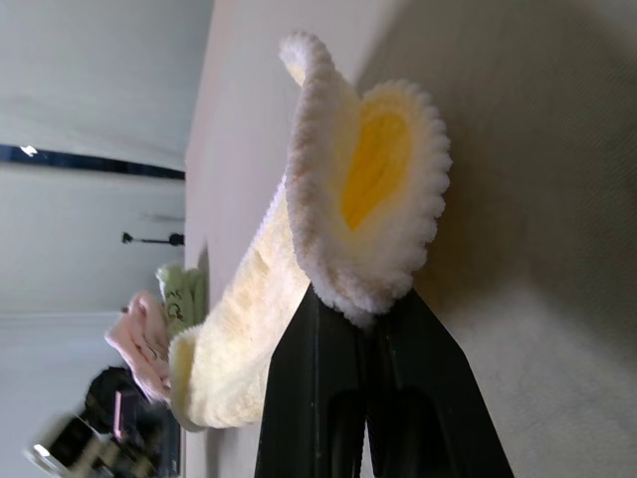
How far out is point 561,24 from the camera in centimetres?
8.9

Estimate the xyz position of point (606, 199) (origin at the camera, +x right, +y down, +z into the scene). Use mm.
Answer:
(59, -8, 78)

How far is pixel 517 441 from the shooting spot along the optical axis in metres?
0.095

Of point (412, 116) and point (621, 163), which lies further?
point (412, 116)

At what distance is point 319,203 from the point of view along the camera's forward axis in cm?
7.8

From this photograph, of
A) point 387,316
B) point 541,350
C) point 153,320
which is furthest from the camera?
point 153,320

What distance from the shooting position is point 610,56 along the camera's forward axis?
0.079 meters

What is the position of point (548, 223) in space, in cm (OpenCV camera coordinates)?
(5.3, -0.3, 8.9)

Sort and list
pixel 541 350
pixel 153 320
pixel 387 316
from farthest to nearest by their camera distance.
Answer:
pixel 153 320 → pixel 541 350 → pixel 387 316

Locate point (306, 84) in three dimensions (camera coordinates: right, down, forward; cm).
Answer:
(-0.2, -3.9, 9.9)

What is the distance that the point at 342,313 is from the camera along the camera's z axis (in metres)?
0.068

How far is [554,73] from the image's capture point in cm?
9.0

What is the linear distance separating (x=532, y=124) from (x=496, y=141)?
0.010 metres

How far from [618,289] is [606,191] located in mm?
19

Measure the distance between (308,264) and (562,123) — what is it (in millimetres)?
66

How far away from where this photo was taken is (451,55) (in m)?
0.119

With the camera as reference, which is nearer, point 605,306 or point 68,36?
point 605,306

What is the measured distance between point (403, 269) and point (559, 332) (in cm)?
4.2

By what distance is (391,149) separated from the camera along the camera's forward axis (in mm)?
103

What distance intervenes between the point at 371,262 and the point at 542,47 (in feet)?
0.227

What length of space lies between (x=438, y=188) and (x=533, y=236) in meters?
0.027

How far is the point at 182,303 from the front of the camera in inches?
21.85

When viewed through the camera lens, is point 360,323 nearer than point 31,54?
Yes
